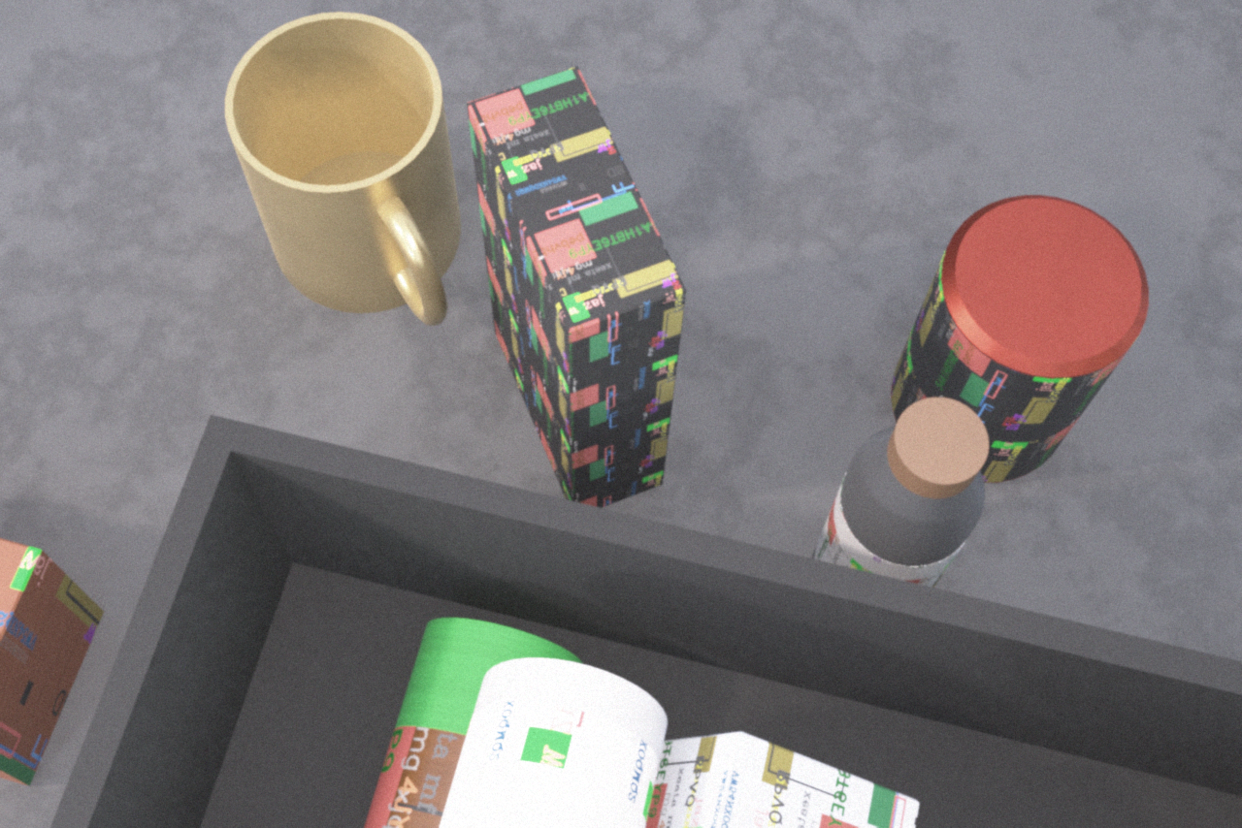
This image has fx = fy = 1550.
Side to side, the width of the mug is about 7.8 cm.
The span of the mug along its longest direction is 12.4 cm.
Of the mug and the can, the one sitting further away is the mug.
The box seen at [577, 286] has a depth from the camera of 47.8 cm.
